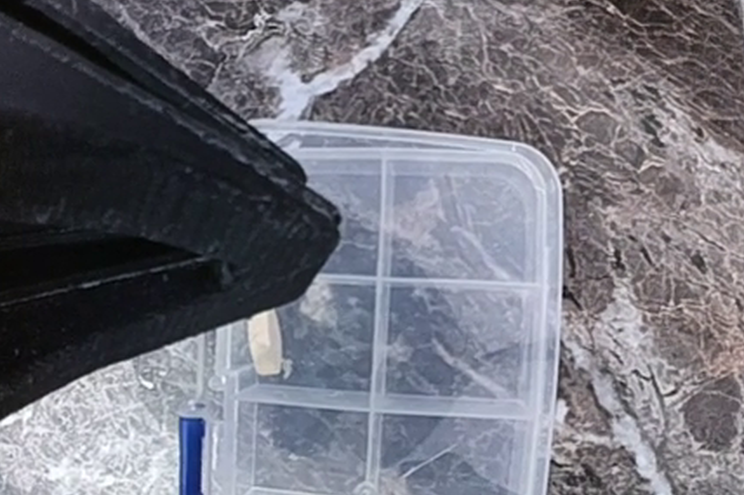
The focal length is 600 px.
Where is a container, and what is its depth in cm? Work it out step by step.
Pixel: (376, 478)
Endpoints: (215, 405), (552, 429)
Size in pixels = √((552 - 215)² + (429 - 405)²) = 338 px
Physical size ≈ 7.7 cm
Distance = focal length × physical size / size in pixels = 600 × 7.7 / 338 = 13.7 cm
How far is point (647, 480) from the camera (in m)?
0.117
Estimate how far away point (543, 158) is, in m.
0.124
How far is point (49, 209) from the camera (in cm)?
4.8
